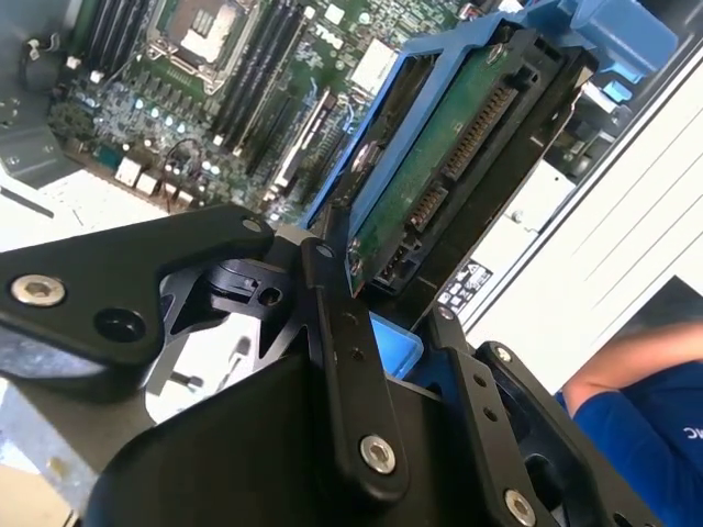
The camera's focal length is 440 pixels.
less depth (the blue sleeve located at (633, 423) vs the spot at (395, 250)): The spot at (395, 250)
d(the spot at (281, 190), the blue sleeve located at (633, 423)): 72.9 cm
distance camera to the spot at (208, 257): 9.3 cm
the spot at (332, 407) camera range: 7.1 cm
